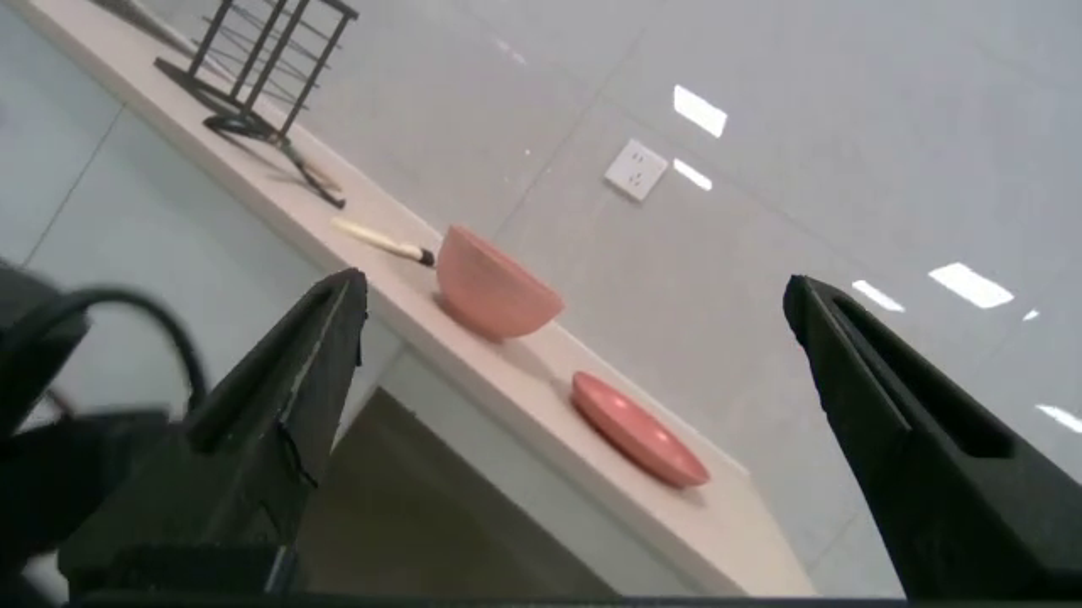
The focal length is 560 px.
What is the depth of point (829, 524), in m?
0.89
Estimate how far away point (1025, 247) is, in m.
0.85
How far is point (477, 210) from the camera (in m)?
1.07
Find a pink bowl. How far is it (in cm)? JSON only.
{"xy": [497, 301], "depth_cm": 52.1}
